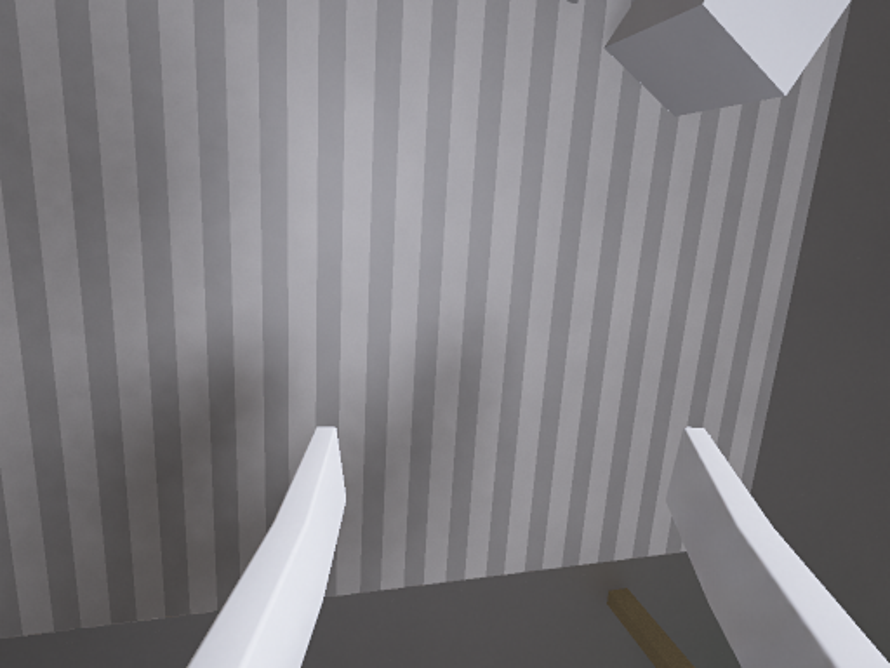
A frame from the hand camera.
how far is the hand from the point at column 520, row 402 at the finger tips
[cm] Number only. 13.9
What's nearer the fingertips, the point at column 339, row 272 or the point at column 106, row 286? point at column 339, row 272
